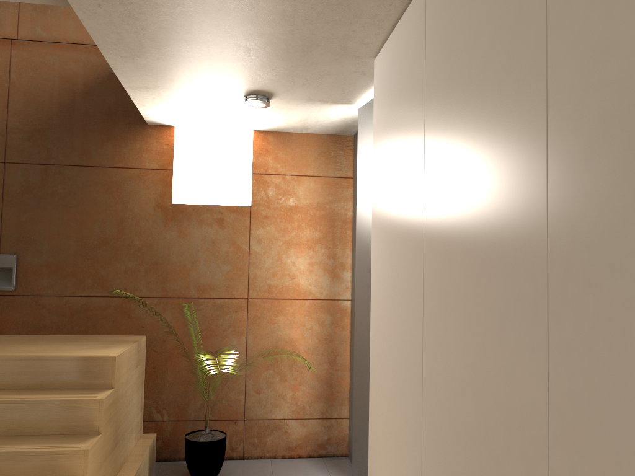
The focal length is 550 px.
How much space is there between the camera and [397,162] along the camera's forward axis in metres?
2.32

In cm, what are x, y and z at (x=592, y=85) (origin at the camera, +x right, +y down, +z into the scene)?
(51, -28, 102)

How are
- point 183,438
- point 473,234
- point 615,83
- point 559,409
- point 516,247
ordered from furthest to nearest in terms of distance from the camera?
point 183,438 → point 473,234 → point 516,247 → point 559,409 → point 615,83

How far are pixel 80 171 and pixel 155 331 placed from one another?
1.32m

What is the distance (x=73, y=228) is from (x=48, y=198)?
0.94 ft

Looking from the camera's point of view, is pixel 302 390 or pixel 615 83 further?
pixel 302 390

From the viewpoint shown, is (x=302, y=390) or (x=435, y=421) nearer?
(x=435, y=421)

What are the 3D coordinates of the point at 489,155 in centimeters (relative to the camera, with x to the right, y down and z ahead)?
(45, -22, 145)

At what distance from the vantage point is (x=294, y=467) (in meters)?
4.02

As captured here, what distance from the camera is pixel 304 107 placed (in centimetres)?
368

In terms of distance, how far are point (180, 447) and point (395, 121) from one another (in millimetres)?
3014

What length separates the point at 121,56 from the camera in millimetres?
2861

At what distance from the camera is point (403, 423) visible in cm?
213

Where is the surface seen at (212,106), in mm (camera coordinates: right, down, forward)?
(-710, -886, 3713)

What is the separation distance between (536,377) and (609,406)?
0.24m

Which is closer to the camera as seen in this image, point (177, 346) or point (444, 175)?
point (444, 175)

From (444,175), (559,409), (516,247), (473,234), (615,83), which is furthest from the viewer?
(444,175)

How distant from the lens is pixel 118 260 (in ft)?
13.5

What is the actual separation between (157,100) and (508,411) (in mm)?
3042

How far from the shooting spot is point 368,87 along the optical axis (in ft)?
10.7

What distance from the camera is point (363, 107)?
3.50 meters

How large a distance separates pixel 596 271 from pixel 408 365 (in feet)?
3.88

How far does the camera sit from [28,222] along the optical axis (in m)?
4.04
